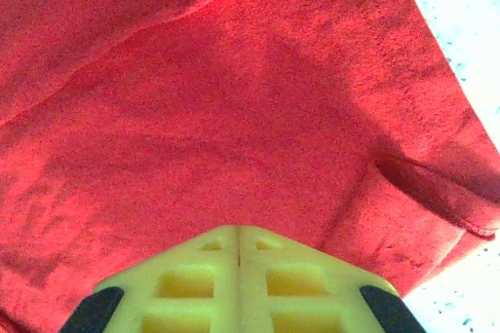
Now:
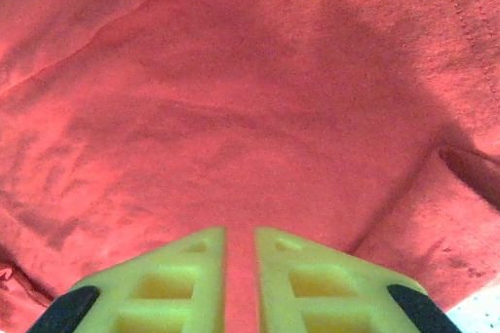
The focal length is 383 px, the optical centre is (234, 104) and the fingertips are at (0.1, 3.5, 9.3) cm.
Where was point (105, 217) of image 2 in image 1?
[87, 250]
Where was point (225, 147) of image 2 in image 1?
[195, 173]
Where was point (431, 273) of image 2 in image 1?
[381, 269]
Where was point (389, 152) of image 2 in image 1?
[335, 165]
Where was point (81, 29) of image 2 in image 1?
[55, 74]
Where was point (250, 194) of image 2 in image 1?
[221, 214]
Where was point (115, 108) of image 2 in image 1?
[91, 145]
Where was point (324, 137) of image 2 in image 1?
[280, 157]
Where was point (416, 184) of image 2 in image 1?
[359, 191]
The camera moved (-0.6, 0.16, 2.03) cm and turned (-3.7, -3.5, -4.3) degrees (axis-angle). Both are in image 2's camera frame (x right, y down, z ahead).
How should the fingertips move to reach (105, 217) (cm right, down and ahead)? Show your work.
In image 1: (87, 250)
Lens distortion: small
With the camera's turn undone = (87, 250) rotated by (3.7, 3.5, 4.3) degrees = (107, 210)
Disparity in y = 210 - 217 = -7 px, too small to triangulate
Depth ≈ 22.4 cm
Right of the camera = (x - centre x) * depth / focal length = (105 - 234) * 22.4 / 383 = -7.5 cm
Down from the camera = (y - centre y) * depth / focal length = (217 - 104) * 22.4 / 383 = 6.6 cm
From the fingertips = (right, down, depth) - fingertips = (-7.5, 6.6, 22.4) - (0.1, 3.5, 9.3) = (-7.6, 3.1, 13.1) cm
If I closed now, would that point be between the fingertips? no
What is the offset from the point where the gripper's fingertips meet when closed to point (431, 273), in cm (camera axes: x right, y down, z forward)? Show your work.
In image 1: (381, 269)
Lens distortion: small
With the camera's turn undone = (381, 269) rotated by (3.7, 3.5, 4.3) degrees = (392, 255)
Disparity in x = 392 - 431 = -39 px
Pixels from centre = 392 - 234 = 158 px
Depth = (focal length * move right - pixels from centre * move ahead) / disparity = (383 * (-0.6) - 158 * 2.03) / (-39) = (-229.8 - 320.74) / (-39) = -550.54 / (-39) = 14.1 cm
Right of the camera ≈ 7.4 cm
Down from the camera ≈ 6.3 cm
From the fingertips = (right, down, depth) - fingertips = (7.4, 6.3, 14.1) - (0.1, 3.5, 9.3) = (7.3, 2.8, 4.8) cm
If I closed now, would that point be between the fingertips? no
